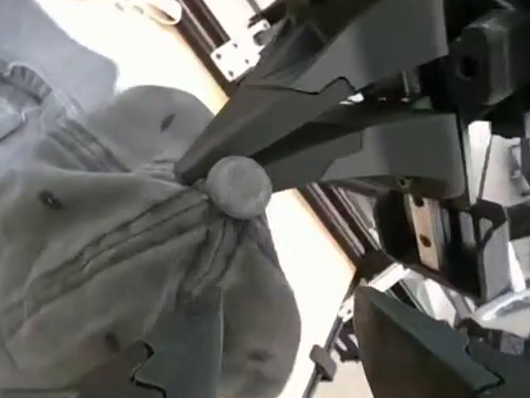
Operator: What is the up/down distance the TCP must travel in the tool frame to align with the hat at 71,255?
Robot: 0.009 m up
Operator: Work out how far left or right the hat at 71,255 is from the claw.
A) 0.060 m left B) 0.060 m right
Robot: A)
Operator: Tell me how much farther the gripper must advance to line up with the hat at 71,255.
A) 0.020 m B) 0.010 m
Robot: B)
